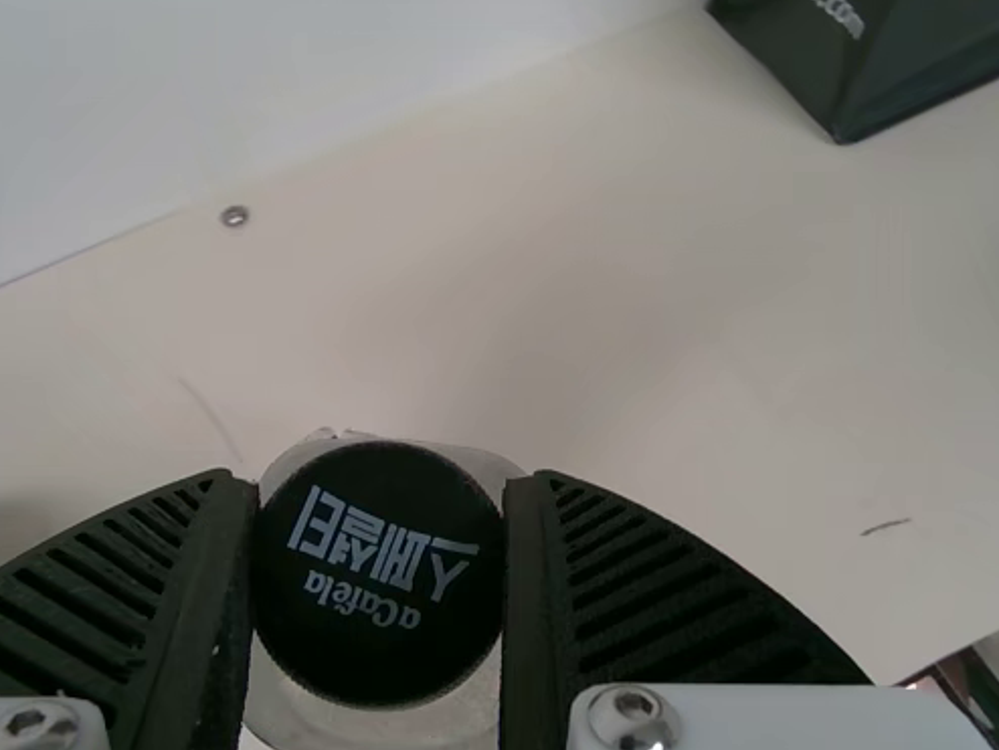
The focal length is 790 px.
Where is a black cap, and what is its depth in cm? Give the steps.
Pixel: (381, 540)
Endpoints: (378, 443), (378, 704)
Size in pixels = 704 - 443 = 261 px
True size ≈ 3.7 cm
Distance from the camera = focal length · true size / size in pixels = 790 · 3.7 / 261 = 11.2 cm
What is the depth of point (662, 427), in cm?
37.2
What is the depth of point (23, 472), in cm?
38.1
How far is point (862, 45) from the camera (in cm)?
39.6
